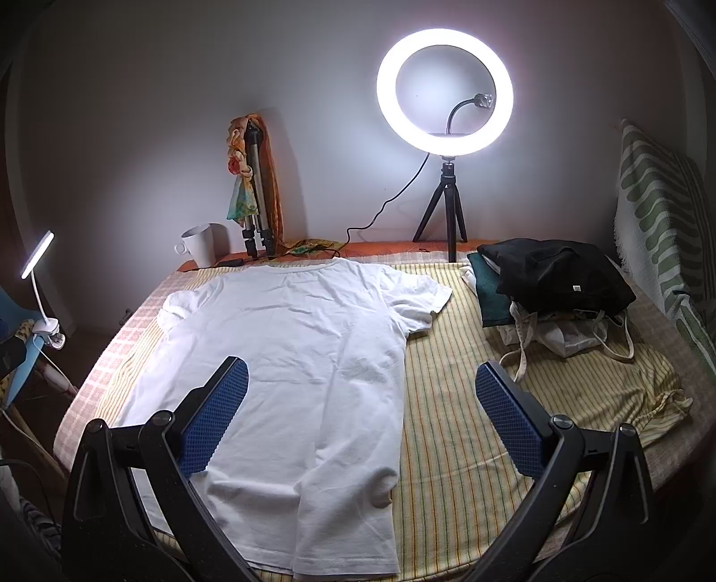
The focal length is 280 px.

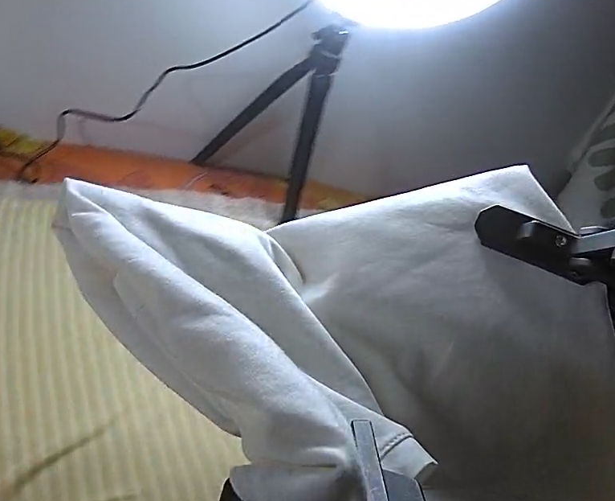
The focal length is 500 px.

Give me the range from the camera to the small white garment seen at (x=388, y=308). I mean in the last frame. 16.8 centimeters
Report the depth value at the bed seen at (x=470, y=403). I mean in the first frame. 26.4 centimeters
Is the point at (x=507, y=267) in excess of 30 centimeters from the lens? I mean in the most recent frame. no
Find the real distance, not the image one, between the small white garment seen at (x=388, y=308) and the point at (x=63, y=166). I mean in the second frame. 35.5 centimeters
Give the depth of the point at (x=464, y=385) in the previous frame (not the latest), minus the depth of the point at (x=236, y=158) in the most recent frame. -24.8 centimeters
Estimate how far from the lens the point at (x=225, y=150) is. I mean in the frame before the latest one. 52.7 centimeters
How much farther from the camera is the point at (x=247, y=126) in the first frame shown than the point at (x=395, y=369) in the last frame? 29.8 centimeters
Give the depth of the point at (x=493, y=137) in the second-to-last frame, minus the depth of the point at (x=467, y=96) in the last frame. -18.2 centimeters
